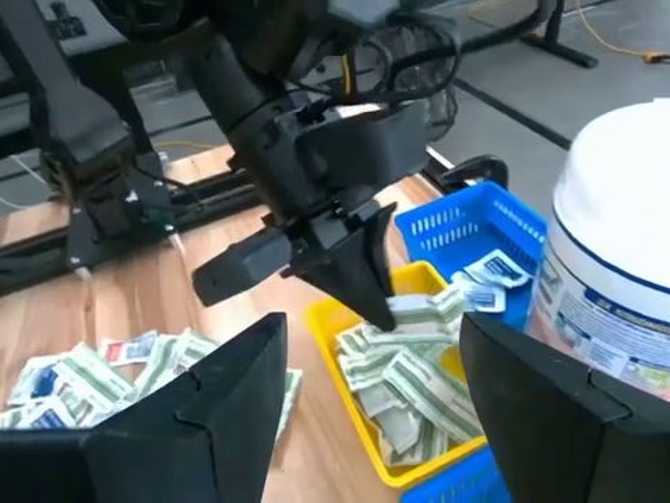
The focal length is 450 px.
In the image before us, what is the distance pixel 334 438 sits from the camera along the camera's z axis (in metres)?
0.337

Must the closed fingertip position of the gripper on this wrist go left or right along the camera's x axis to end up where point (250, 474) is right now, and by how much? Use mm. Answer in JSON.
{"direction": "left", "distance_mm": 26}

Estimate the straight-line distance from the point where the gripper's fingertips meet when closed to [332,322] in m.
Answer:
0.265

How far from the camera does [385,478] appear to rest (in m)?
0.256

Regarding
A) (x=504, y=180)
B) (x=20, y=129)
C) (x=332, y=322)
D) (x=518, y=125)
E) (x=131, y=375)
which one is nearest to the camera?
(x=332, y=322)

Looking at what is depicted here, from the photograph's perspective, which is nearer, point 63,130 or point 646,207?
point 646,207

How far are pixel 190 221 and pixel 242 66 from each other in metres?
0.338

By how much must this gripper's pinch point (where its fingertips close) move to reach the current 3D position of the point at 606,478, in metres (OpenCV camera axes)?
(0.024, 0.011, -0.052)

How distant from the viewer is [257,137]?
249 millimetres

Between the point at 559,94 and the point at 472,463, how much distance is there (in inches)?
102.73

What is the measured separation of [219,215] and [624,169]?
45.3 centimetres

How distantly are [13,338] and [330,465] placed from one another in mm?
354

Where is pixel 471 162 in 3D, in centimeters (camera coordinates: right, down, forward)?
(15.6, -10.2, 51.4)

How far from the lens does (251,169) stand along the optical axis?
0.850 feet

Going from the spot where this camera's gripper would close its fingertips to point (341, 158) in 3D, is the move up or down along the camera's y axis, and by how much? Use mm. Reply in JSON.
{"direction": "up", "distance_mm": 68}

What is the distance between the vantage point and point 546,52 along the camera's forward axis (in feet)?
9.216

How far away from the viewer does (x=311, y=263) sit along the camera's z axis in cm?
26.1

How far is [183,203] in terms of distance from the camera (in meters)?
0.569

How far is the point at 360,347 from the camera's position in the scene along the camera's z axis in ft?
1.171

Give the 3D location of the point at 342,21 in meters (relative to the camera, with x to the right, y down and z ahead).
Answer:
(0.003, -0.102, 0.198)

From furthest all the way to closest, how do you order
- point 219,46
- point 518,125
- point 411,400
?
1. point 518,125
2. point 411,400
3. point 219,46

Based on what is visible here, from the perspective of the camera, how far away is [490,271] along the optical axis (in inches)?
16.97

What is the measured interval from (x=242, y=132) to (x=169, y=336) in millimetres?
247

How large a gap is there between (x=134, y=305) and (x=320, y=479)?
0.271 meters

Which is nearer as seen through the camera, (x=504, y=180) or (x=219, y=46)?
(x=219, y=46)

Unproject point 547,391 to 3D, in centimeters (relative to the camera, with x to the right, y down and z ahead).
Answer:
(3.3, 2.2, 6.9)
